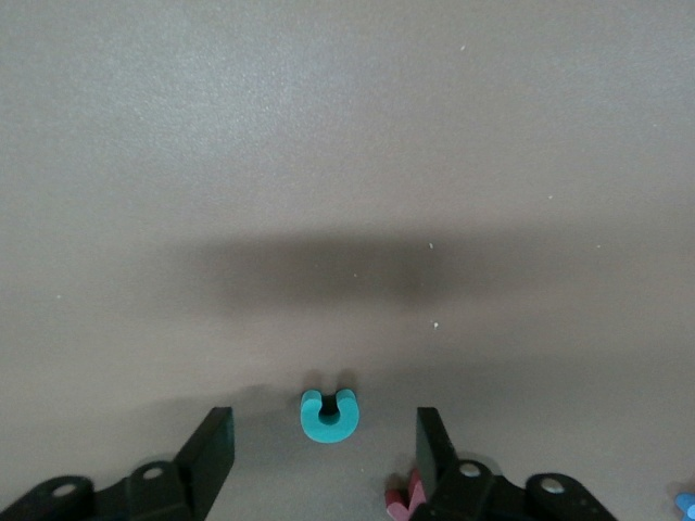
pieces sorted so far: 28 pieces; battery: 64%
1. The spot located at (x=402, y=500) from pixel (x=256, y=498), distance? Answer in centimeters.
Straight line: 6.7 centimetres.
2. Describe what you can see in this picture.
Your two black gripper fingers are over a plain greyish surface with a teal U-shaped piece between them, a pinkish-red piece partly hidden by the right finger, and a bit of a blue piece at the right edge.
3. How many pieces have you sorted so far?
28 pieces
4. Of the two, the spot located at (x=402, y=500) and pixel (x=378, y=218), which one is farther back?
It would be the spot located at (x=402, y=500).
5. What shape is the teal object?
A U shape
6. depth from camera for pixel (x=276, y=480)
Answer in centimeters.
Approximately 18.9 centimetres.
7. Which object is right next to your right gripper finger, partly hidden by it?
The pinkish-red piece
